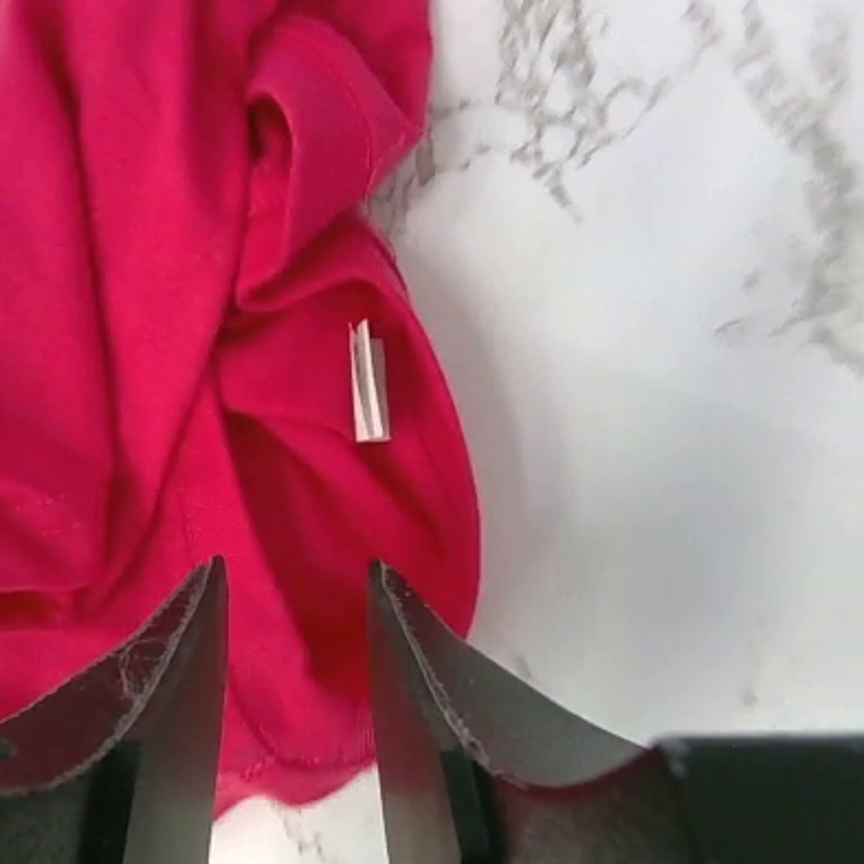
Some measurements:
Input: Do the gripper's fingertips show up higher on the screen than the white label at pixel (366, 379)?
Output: no
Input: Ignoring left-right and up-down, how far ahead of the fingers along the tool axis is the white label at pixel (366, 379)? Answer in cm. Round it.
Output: 6
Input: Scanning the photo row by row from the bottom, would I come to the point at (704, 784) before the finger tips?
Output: yes
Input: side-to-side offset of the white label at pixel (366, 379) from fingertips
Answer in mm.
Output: right by 16
